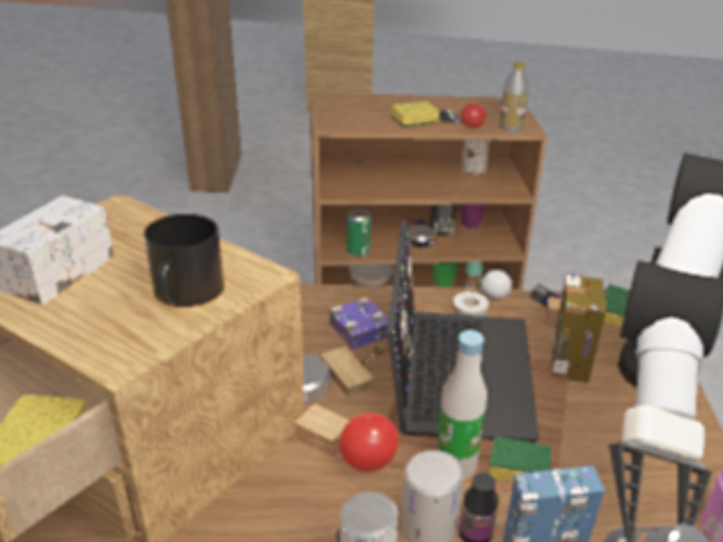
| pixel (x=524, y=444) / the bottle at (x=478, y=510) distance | 0.178m. |
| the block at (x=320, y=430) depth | 1.096m. |
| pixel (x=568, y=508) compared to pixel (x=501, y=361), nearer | Pixel (x=568, y=508). |
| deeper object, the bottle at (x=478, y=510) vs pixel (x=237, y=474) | Pixel (x=237, y=474). |
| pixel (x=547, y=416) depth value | 1.161m. |
